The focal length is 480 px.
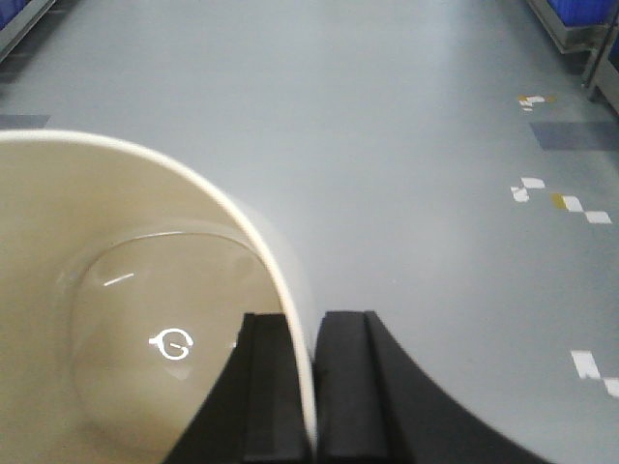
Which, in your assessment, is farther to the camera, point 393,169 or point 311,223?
point 393,169

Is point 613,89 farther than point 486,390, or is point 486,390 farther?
point 613,89

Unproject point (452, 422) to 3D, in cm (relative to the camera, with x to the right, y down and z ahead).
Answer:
(2.3, 3.4, 7.9)

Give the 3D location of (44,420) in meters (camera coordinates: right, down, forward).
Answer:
(-0.111, 0.086, 0.202)

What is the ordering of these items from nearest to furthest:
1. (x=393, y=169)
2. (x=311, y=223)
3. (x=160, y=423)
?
1. (x=160, y=423)
2. (x=311, y=223)
3. (x=393, y=169)

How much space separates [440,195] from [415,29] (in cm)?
121.2

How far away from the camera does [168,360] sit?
21.3 cm

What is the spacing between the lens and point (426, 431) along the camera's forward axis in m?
0.08

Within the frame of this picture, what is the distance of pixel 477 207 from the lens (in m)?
1.51

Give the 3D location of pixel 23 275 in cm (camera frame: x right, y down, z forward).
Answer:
(-11.6, 2.4, 19.7)

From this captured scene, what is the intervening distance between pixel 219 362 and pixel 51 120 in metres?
2.08

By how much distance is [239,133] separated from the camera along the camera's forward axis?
6.057ft

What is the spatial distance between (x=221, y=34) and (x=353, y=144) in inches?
44.96

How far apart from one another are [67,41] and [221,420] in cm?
285.2

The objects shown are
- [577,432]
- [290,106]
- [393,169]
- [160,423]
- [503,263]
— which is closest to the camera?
[160,423]

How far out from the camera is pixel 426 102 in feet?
6.35

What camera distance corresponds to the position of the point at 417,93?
1.98 m

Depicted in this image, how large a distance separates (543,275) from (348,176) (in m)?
0.67

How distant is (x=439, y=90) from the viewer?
199.5 centimetres

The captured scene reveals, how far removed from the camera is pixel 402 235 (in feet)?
4.74

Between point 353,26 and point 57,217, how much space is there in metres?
2.49

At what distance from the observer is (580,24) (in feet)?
6.11
